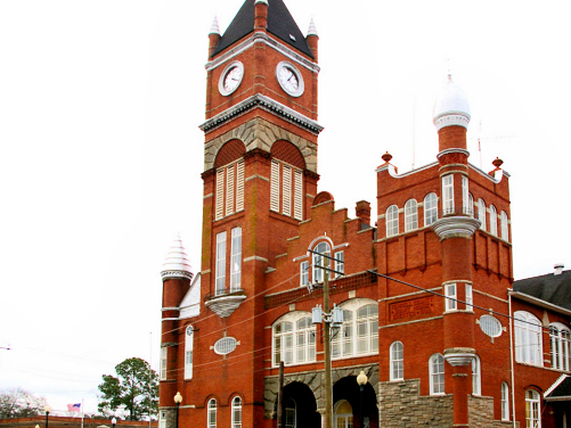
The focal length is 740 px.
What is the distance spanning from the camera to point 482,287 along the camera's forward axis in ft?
118

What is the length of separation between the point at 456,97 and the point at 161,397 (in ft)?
93.3

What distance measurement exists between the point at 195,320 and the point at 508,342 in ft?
70.7

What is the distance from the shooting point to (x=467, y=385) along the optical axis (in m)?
33.1

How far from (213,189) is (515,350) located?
2265cm

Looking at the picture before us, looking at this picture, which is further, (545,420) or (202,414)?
(202,414)

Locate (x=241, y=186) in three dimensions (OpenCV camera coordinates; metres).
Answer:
(-2.84, -1.79, 47.73)

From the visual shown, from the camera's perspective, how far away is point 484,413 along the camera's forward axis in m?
33.9

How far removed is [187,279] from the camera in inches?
2097

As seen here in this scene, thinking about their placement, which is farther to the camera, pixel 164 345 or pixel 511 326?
pixel 164 345

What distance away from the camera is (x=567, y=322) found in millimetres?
43198

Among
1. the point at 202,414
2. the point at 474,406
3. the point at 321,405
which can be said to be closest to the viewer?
the point at 474,406

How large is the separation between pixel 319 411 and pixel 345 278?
7331 mm

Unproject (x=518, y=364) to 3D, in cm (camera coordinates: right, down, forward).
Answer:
(1200, 780, 3738)

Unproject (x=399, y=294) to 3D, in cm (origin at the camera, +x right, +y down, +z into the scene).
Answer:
(576, 406, 3702)

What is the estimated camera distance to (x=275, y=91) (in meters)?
48.4

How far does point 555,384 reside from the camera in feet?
132

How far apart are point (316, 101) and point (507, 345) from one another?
22.4 metres

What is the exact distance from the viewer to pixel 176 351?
50.6 metres

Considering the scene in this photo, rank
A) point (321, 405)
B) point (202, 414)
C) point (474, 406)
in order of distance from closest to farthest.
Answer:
1. point (474, 406)
2. point (321, 405)
3. point (202, 414)

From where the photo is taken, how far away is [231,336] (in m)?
46.0

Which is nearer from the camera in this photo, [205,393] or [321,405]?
[321,405]

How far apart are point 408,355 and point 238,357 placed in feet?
42.6
